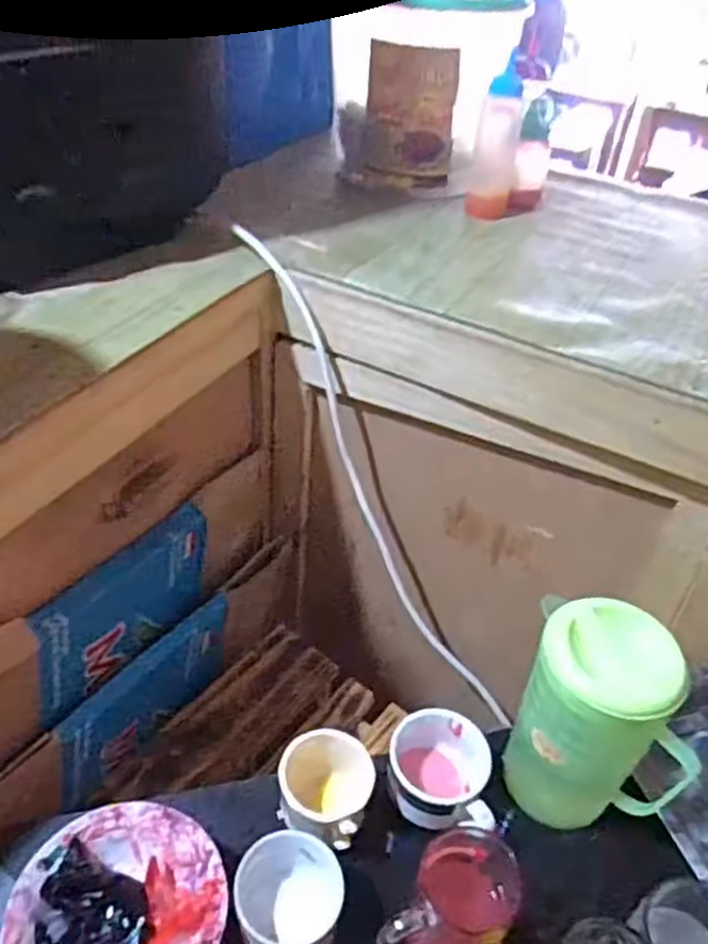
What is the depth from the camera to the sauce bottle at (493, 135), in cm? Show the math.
Edges: (513, 51), (484, 220)
Real span parallel to the image plane ~ 22.3 cm
Span in the image = sqrt((513 - 484)**2 + (220 - 51)**2) = 171 px
Focal length ~ 760 px
Depth = focal length * real span / span in the image = 760 * 22.3 / 171 = 99.1 cm
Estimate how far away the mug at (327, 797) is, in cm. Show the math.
Edges: (334, 728), (334, 850)
Real span parallel to the image plane ~ 10.6 cm
Span in the image = 850 - 728 = 122 px
Depth = focal length * real span / span in the image = 760 * 10.6 / 122 = 66.0 cm
